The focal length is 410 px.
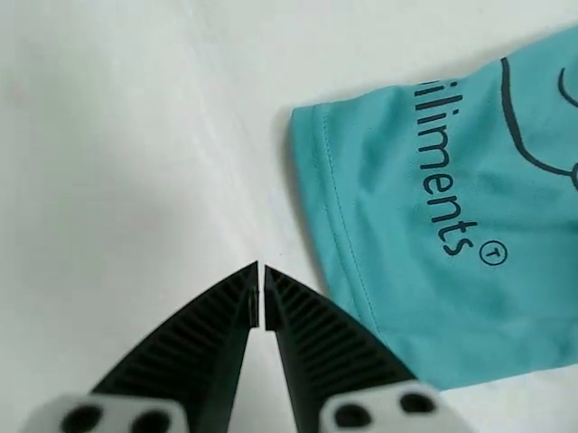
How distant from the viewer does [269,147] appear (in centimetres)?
21.8

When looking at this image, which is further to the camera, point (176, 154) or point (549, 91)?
point (176, 154)

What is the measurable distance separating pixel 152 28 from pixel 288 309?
0.597 ft

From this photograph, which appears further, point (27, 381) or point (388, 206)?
point (27, 381)

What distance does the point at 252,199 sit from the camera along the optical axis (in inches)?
8.78

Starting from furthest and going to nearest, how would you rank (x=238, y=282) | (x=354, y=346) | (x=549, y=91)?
(x=549, y=91) → (x=238, y=282) → (x=354, y=346)

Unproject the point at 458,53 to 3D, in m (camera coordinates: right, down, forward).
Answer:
(0.081, -0.078, 0.196)

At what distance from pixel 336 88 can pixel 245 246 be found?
0.10m

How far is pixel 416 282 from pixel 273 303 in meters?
0.11

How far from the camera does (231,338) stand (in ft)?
0.33

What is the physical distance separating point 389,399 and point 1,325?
0.926ft

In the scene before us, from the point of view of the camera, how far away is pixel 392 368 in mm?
88

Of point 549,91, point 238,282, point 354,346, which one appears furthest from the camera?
point 549,91

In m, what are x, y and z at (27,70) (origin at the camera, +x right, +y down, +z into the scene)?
(-0.149, -0.084, 0.234)

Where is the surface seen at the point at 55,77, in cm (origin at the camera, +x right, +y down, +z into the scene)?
(-13.2, -7.9, 23.1)

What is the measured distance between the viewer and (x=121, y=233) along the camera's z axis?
0.24m

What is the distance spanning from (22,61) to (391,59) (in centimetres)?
20.6

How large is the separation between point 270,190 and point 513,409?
0.563 feet

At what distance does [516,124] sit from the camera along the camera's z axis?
18.0cm

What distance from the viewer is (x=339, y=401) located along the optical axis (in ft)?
0.25

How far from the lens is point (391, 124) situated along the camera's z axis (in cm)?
18.8

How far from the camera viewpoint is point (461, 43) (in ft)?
0.64

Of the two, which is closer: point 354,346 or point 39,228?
point 354,346
